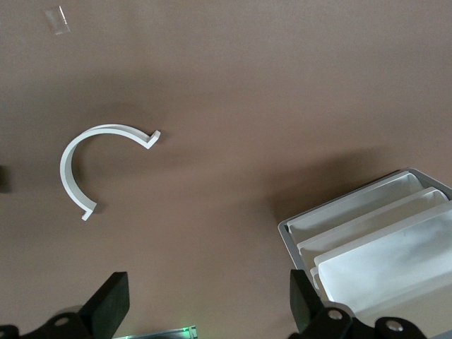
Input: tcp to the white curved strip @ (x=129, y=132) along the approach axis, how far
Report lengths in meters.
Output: 0.262 meters
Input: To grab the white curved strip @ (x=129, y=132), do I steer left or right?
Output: left
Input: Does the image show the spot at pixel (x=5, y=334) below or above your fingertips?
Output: below
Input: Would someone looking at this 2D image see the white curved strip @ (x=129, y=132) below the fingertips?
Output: no
